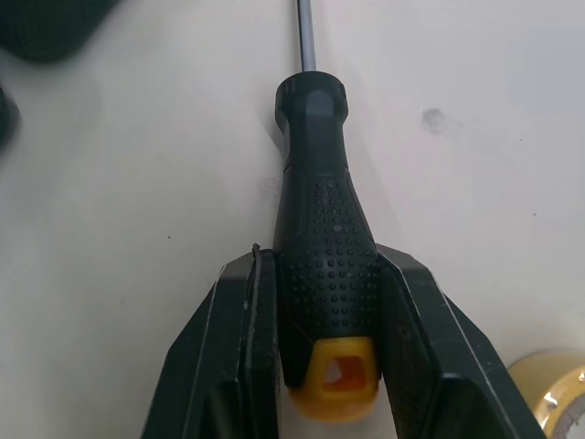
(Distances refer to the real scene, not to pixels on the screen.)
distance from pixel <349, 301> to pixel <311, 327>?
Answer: 1.0cm
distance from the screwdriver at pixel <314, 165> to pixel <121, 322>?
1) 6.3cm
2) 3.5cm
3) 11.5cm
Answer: 1
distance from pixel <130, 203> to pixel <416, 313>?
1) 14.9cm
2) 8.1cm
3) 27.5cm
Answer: 2
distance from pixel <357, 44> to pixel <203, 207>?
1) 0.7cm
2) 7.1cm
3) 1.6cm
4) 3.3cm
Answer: 2
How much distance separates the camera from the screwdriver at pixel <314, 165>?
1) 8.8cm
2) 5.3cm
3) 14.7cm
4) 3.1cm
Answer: 1
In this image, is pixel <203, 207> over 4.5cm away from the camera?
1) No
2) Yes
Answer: 2
